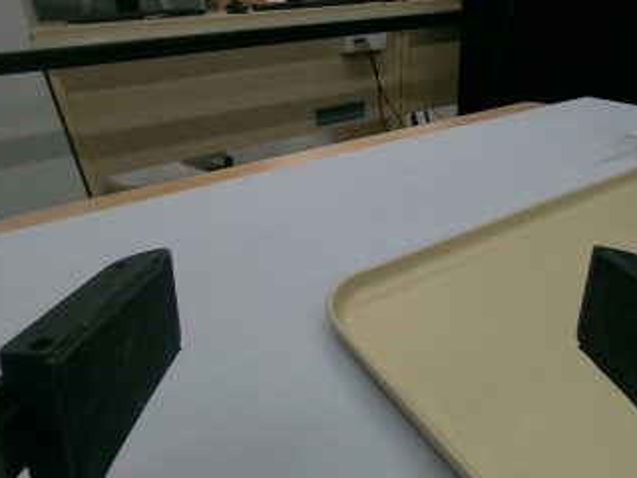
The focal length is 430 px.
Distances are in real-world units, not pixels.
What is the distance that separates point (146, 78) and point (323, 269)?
1174 millimetres

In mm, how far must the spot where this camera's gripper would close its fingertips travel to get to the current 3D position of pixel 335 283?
139

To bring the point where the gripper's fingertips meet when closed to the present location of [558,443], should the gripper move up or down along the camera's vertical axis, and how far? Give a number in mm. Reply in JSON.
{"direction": "down", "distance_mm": 73}

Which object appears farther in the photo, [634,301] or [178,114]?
[178,114]

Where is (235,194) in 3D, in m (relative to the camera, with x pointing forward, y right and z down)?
(0.411, -0.078, -0.042)

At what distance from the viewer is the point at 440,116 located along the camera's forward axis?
1740mm

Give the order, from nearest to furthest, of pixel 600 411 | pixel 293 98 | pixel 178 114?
pixel 600 411
pixel 178 114
pixel 293 98

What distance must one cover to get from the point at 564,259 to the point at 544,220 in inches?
2.11

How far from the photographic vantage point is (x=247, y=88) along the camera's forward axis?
138.1cm

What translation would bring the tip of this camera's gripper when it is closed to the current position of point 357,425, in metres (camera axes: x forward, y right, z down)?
(0.071, 0.004, 0.072)

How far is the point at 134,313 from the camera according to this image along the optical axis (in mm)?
78

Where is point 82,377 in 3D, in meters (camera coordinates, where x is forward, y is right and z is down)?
(0.064, -0.035, 0.020)

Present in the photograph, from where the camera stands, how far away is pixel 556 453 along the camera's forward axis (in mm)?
163

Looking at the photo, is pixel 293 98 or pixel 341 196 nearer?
pixel 341 196

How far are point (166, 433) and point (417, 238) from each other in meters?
0.206

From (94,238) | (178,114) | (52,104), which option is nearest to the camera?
(94,238)

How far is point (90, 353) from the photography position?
66mm

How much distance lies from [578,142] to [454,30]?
1322 millimetres

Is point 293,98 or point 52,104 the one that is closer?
point 52,104

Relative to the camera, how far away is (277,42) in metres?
1.086

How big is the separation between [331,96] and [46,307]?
1.377 meters

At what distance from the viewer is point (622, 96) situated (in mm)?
1009

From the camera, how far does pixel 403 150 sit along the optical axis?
48.8cm

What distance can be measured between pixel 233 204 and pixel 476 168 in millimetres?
241

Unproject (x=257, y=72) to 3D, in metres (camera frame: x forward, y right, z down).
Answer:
(1.369, -0.192, -0.526)

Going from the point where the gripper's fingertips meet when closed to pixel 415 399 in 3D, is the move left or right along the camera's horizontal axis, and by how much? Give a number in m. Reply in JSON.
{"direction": "right", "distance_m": 0.030}

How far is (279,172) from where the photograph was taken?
17.92 inches
